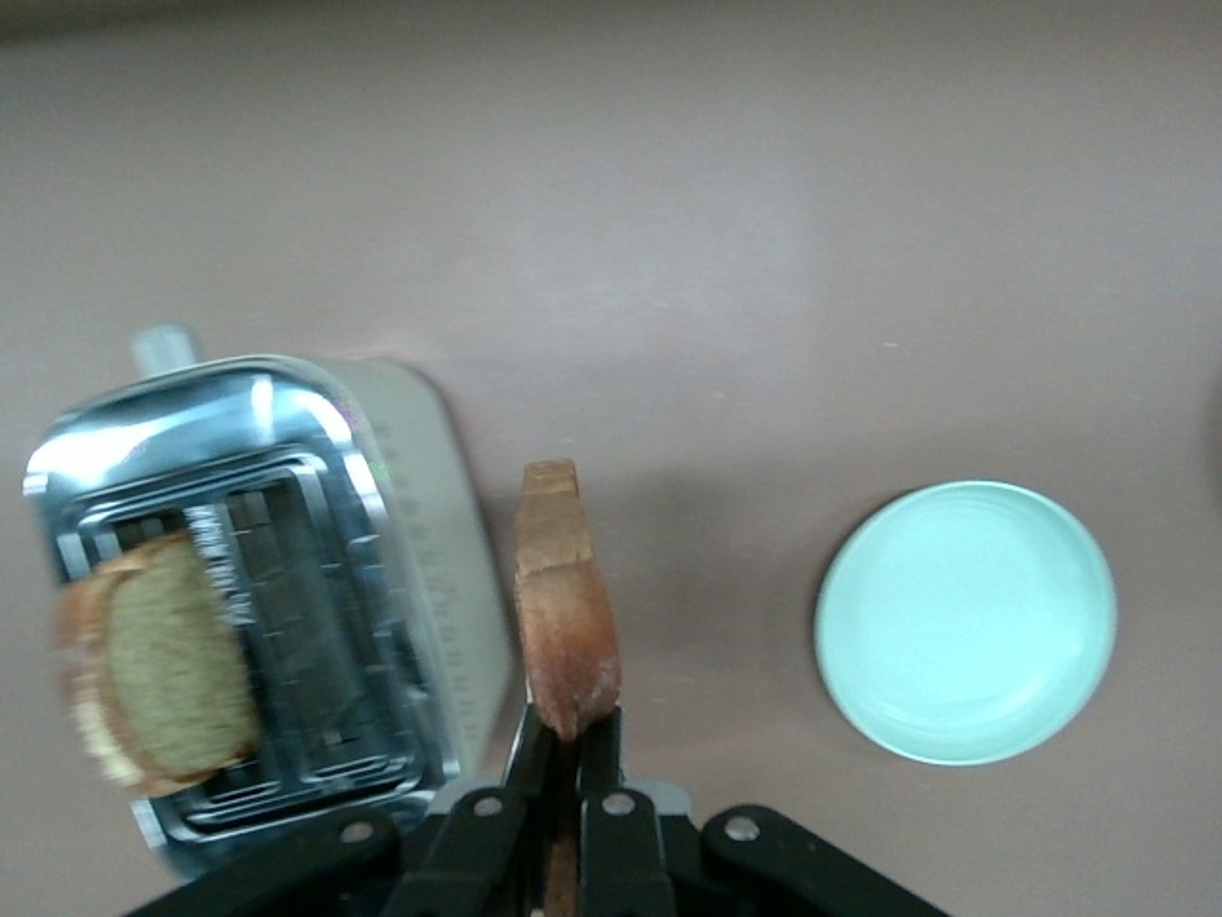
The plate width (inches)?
8.0
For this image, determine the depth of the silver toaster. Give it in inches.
12.7
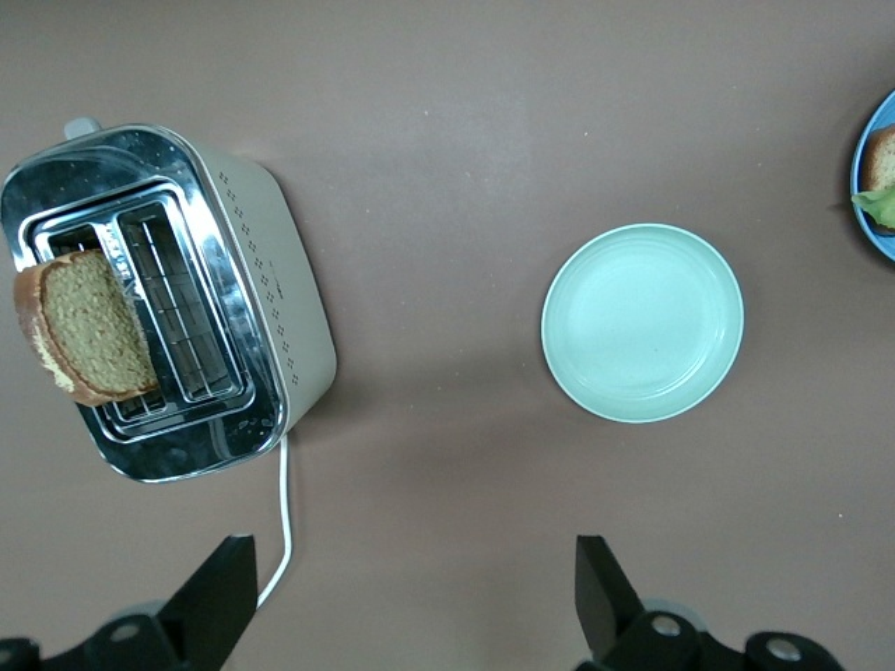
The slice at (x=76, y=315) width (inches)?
2.8
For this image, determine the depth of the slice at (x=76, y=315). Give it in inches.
14.0
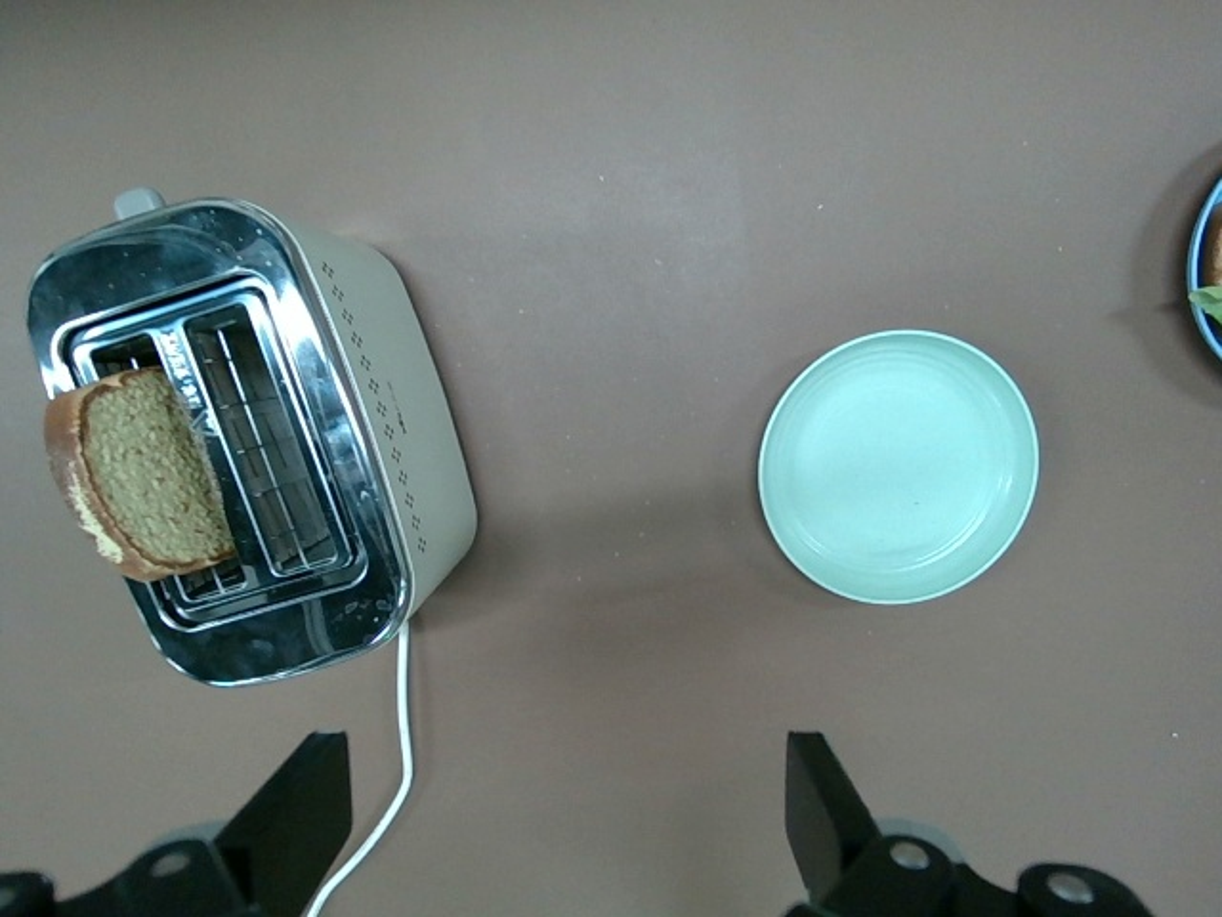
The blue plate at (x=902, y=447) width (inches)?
7.8
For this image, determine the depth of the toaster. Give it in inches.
14.5
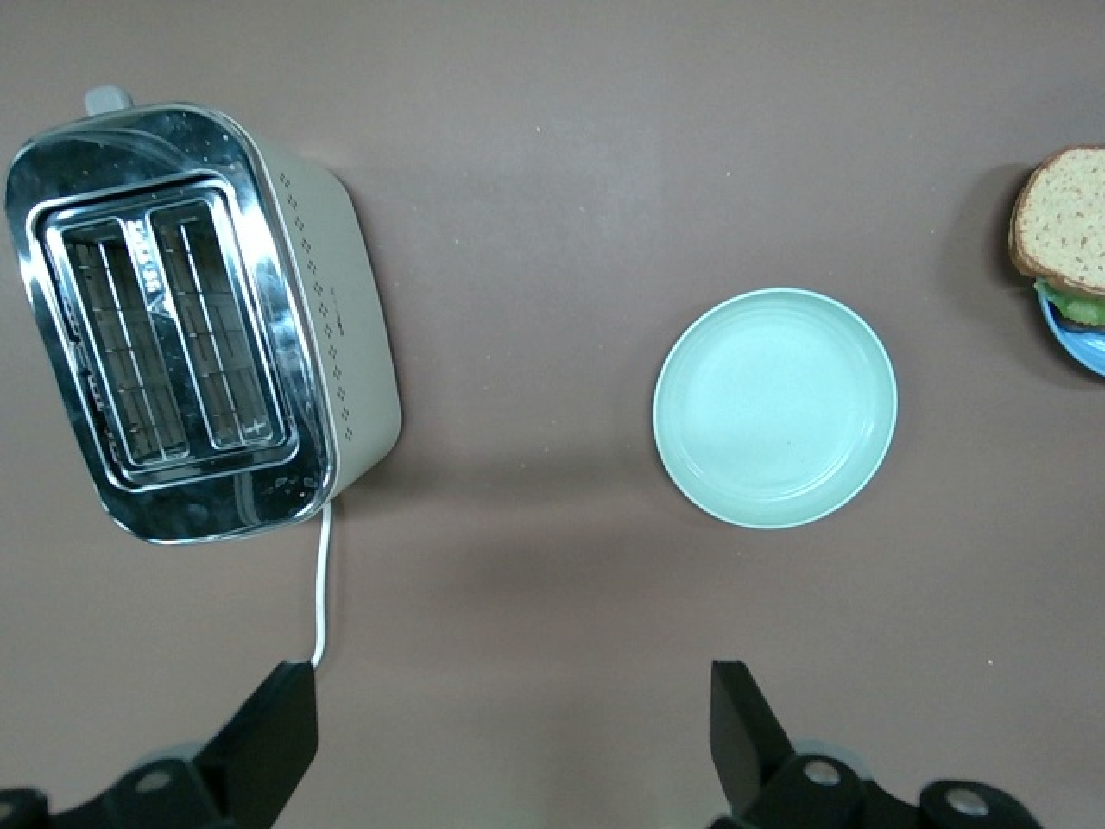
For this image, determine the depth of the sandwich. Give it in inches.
19.6
